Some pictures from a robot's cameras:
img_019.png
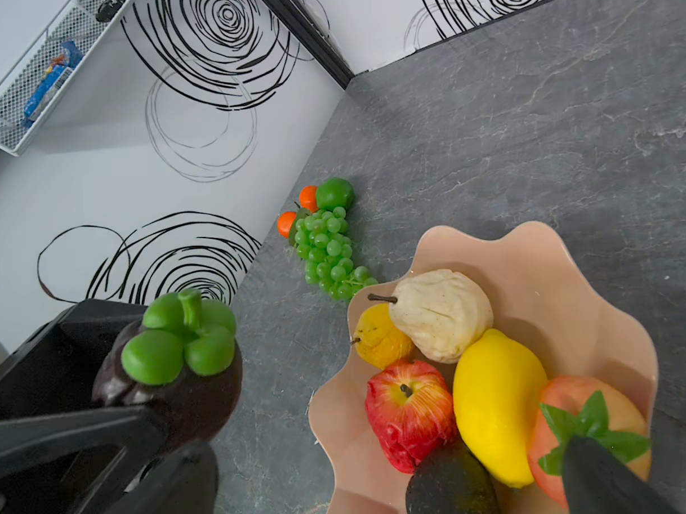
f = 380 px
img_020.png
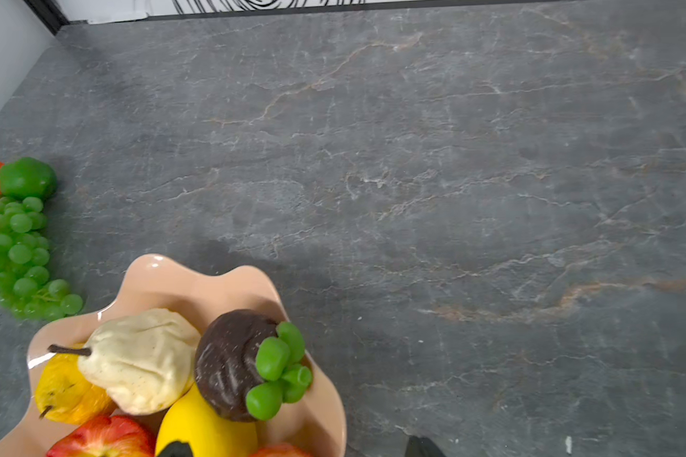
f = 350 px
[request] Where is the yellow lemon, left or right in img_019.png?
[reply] Right.
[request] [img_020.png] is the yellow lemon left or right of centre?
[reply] Left.
